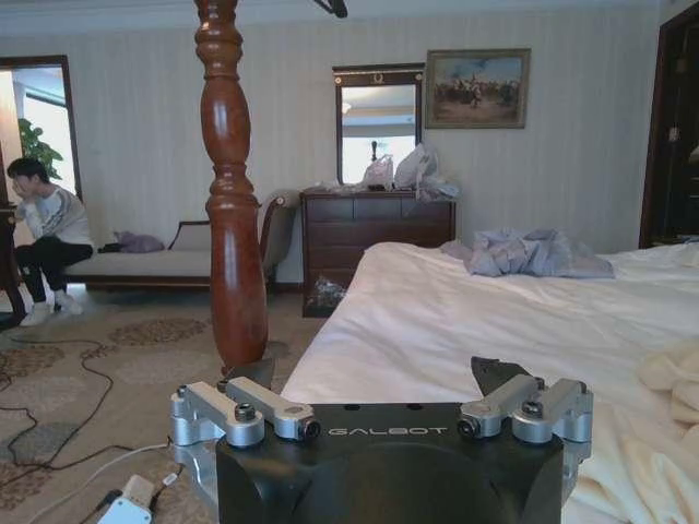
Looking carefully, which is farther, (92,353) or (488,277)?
(92,353)

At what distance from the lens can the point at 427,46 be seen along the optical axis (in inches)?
137.39

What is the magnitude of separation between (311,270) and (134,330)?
51.17 inches

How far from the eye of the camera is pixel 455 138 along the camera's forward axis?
3.577m

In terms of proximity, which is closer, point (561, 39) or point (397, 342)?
point (397, 342)

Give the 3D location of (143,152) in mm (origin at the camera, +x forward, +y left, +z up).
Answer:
(3828, 1871, 1026)

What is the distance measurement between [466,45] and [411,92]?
578mm

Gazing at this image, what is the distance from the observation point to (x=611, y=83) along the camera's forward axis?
3.410m

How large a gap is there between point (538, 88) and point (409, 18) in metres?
1.199

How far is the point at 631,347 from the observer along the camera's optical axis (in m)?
0.613

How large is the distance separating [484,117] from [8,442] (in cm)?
357.7

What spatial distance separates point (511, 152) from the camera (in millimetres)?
3557

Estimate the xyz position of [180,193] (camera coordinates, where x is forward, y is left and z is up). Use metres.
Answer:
(3.847, 1.541, 0.656)

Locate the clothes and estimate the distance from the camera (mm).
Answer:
(668,381), 490 mm

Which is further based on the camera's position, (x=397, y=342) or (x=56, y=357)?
(x=56, y=357)

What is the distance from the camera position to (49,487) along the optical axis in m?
1.278

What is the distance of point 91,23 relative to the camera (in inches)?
145.73

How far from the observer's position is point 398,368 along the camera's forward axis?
1.694 ft
